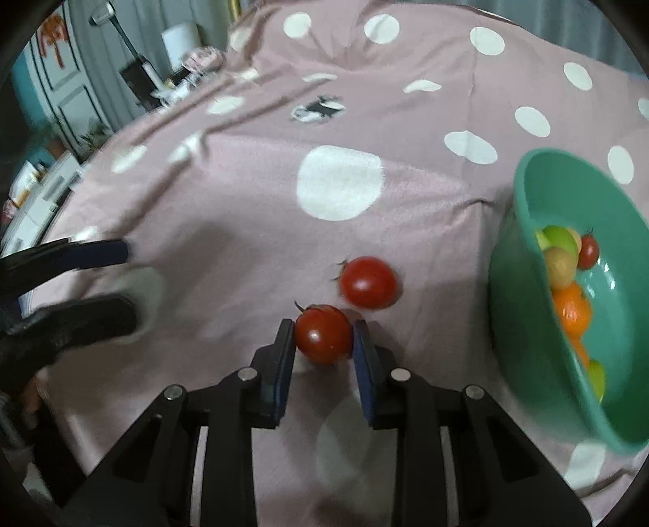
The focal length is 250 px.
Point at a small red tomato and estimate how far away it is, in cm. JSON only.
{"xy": [368, 282], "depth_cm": 12.7}
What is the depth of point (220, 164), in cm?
22.0
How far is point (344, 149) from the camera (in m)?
0.18
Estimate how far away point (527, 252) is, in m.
0.07
